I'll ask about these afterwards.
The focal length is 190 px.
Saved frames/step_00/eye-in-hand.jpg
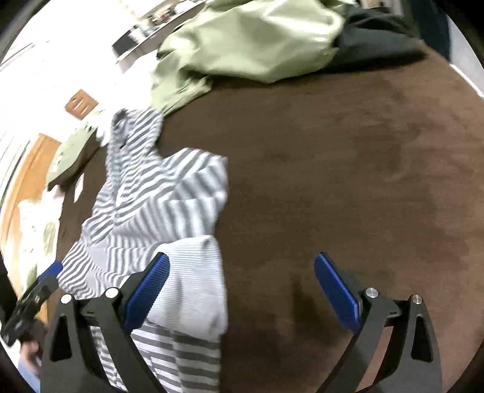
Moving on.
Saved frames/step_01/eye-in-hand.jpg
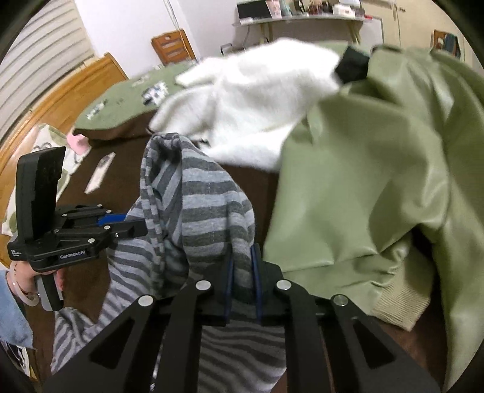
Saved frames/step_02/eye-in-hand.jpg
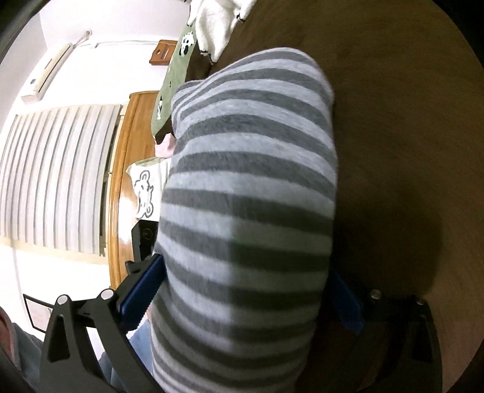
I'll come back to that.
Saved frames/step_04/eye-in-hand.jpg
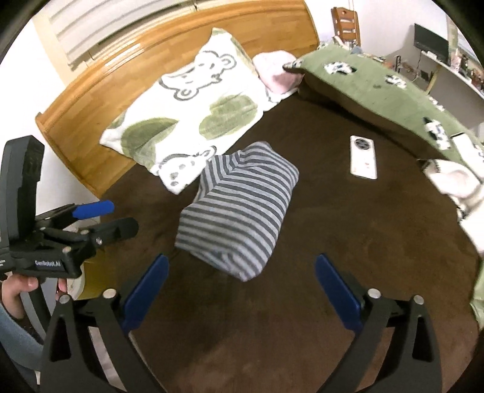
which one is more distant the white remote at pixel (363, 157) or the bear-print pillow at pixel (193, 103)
the bear-print pillow
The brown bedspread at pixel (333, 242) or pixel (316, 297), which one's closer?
pixel (316, 297)
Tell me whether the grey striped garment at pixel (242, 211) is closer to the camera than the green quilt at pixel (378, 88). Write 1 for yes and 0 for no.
1
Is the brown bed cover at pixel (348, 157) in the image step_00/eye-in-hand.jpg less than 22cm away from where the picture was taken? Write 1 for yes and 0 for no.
1
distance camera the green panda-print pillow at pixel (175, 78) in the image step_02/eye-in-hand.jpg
approx. 59.8cm
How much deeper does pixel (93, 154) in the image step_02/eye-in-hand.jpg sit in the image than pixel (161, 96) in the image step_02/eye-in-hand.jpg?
approx. 29.5cm
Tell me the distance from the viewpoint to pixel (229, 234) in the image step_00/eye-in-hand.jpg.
approx. 19.1cm
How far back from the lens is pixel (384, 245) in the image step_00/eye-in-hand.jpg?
approx. 11.8cm
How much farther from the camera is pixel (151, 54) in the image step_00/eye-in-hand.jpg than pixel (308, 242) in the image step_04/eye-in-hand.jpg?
6.3cm
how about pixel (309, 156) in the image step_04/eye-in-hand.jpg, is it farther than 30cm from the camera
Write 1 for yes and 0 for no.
1
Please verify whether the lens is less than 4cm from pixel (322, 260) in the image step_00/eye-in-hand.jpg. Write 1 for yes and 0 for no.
0
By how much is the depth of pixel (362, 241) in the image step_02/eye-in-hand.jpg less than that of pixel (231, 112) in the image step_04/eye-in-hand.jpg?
55.3cm
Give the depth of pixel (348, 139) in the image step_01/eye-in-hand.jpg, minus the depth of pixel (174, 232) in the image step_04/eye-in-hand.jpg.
-28.9cm
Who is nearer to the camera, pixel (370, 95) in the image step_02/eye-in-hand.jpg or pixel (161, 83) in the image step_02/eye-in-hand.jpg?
pixel (370, 95) in the image step_02/eye-in-hand.jpg
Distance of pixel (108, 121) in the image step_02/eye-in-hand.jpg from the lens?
approx. 108.6cm
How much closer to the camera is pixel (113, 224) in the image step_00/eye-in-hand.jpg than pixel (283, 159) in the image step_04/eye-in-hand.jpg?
12.7cm
